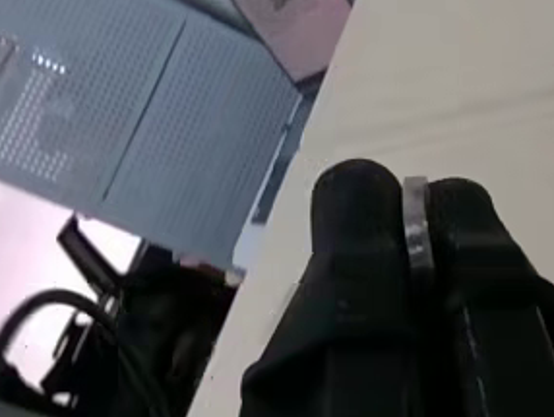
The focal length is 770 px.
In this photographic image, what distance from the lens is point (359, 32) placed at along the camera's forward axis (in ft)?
2.321

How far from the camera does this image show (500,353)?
6.4 centimetres

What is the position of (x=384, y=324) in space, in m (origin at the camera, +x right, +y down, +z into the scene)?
(0.009, 0.010, 0.066)

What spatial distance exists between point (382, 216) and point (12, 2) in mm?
1479

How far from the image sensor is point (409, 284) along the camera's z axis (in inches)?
3.00

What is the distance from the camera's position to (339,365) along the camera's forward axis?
0.209ft

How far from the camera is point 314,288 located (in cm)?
7.4

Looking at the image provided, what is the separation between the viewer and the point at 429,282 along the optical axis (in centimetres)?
7.8

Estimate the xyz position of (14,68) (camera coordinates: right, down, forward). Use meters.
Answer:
(-0.487, -0.260, 1.438)

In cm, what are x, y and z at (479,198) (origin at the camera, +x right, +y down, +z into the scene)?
(2.4, -0.1, 8.9)

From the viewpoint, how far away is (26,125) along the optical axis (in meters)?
1.457

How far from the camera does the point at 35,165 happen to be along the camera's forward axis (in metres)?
1.474

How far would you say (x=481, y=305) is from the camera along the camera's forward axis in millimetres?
68
